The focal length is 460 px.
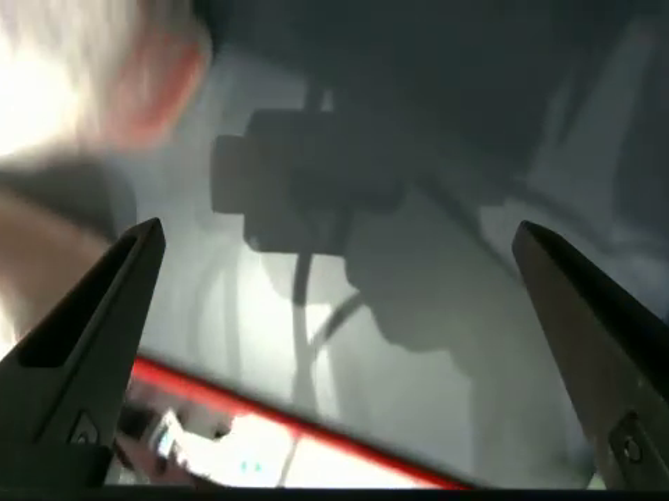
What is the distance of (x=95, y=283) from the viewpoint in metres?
0.097

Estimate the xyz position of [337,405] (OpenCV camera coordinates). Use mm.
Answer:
(1, 72, 212)

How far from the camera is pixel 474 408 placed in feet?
0.693

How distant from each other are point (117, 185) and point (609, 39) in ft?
0.654

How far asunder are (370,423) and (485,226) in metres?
0.104

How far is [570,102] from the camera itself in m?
0.179

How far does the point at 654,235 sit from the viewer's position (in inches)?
7.55

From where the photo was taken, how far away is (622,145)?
183 millimetres

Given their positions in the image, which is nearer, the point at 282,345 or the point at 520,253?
the point at 520,253

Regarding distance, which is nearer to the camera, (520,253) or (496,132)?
(520,253)

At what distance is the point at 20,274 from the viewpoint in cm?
14.3

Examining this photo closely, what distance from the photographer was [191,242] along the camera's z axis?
193 millimetres

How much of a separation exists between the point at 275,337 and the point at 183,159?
0.087 m

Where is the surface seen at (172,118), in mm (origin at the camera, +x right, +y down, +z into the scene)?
(-66, -53, 180)

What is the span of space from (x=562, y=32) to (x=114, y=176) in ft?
0.601

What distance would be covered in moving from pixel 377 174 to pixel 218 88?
72mm

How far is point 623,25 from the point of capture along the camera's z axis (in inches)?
6.79

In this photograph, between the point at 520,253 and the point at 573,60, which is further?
the point at 573,60

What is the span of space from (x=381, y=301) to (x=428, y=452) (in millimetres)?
80

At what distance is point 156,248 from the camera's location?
0.393ft

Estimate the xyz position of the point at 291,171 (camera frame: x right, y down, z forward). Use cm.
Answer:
(-1.8, -3.2, 18.5)
